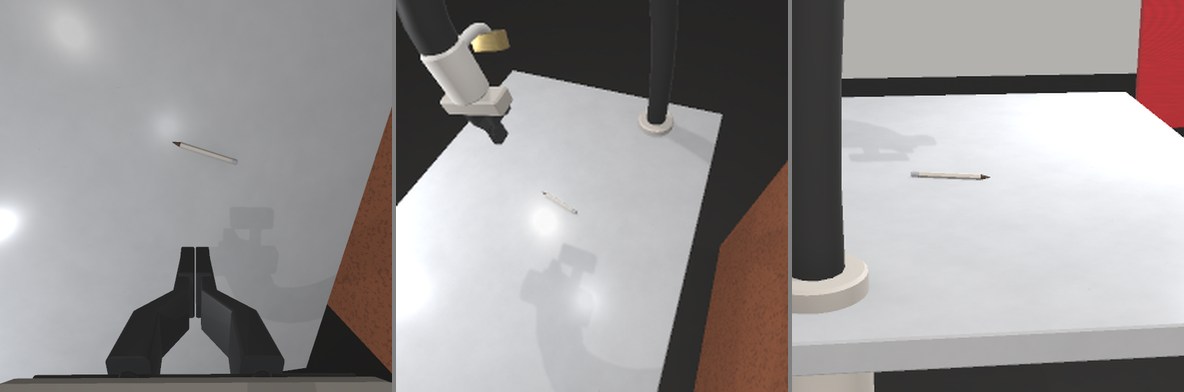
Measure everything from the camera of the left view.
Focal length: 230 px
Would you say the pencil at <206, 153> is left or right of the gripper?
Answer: right
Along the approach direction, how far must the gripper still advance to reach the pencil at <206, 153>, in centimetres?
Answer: 21.9 cm
